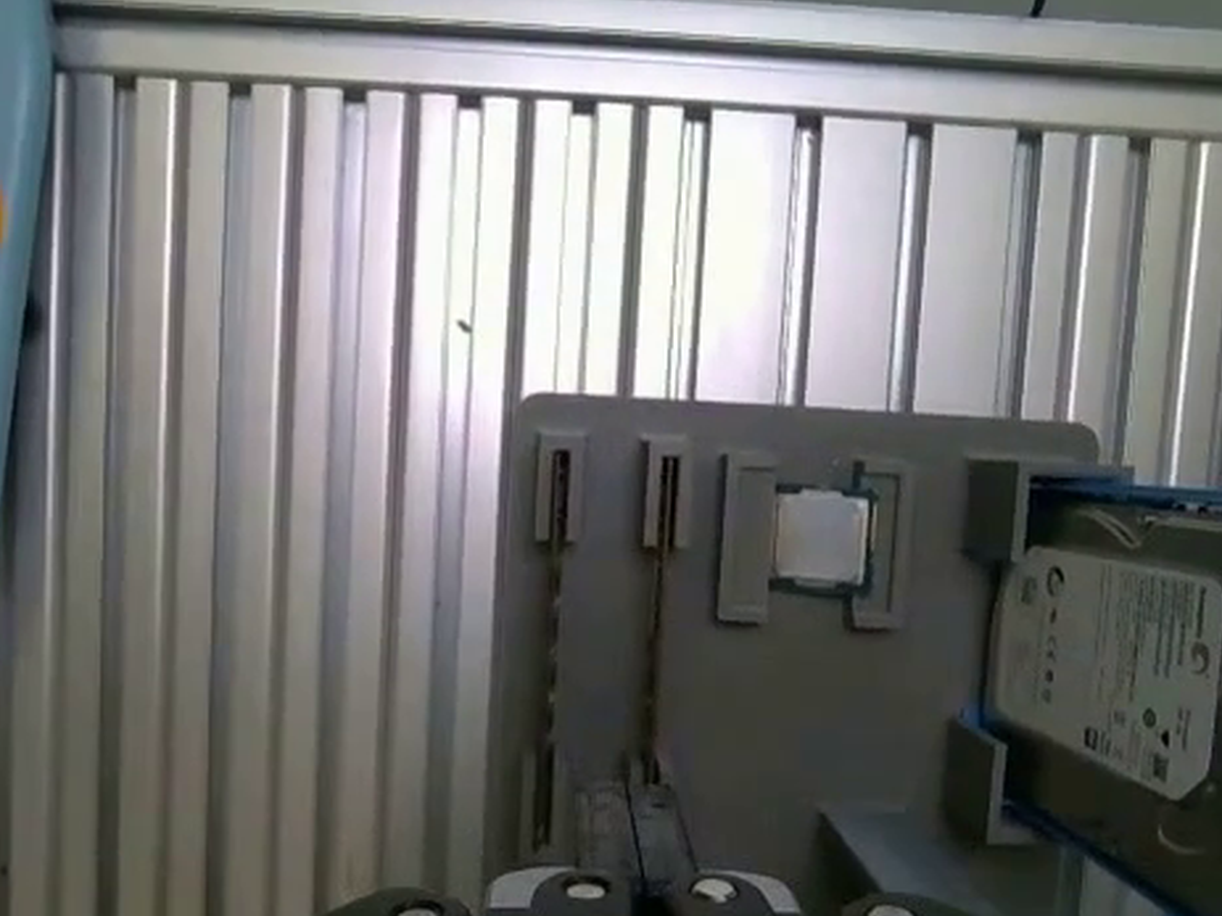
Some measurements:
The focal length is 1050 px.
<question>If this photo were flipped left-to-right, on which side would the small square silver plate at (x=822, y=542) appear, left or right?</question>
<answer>left</answer>
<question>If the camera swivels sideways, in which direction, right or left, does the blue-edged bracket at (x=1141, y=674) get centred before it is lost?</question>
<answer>right</answer>
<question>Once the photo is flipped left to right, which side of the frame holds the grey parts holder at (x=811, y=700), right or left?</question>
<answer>left</answer>
